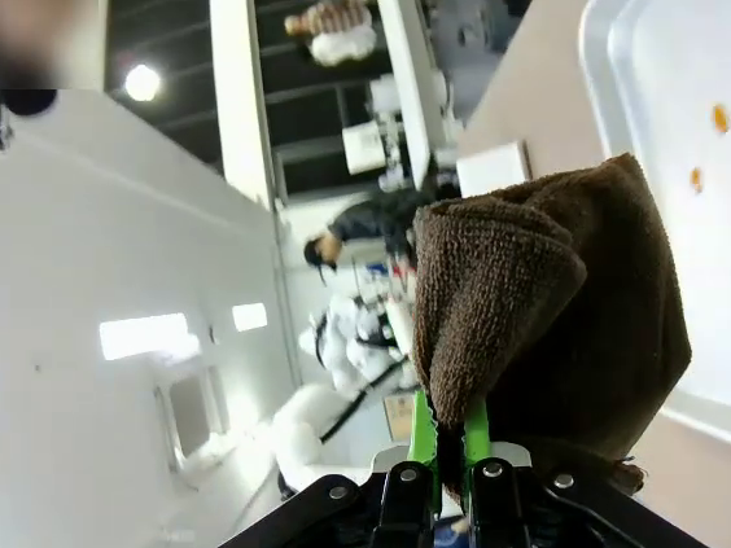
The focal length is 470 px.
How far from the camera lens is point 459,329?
11.8 centimetres

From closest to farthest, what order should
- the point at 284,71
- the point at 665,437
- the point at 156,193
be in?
the point at 665,437 < the point at 156,193 < the point at 284,71

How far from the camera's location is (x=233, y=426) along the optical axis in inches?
146.67

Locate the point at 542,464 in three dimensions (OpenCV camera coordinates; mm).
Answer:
(41, 43, 97)

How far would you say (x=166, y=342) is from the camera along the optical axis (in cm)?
294.1

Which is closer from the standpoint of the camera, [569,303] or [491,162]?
[569,303]

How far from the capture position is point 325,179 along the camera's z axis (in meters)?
6.356

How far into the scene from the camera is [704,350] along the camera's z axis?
0.300m

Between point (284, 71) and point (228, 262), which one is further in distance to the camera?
point (284, 71)

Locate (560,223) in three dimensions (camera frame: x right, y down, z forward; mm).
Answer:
(54, -14, 124)

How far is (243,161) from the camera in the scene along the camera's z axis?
6.097 m

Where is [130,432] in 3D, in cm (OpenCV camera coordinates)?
(-130.1, 87.4, 230.0)

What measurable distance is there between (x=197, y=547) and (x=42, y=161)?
98.89 inches

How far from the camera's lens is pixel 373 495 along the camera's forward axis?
0.321 ft

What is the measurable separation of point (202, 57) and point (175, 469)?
5265 millimetres

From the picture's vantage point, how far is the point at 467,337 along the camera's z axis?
117 millimetres

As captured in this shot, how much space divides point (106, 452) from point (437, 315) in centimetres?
251.6

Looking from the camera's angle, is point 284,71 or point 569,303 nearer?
point 569,303

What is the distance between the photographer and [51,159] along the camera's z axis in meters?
1.980

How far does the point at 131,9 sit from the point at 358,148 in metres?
3.858

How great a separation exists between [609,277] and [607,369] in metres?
0.028

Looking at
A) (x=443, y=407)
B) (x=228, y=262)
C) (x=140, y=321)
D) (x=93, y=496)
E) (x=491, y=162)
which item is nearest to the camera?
(x=443, y=407)

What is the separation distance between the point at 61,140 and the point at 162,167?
124.9 cm
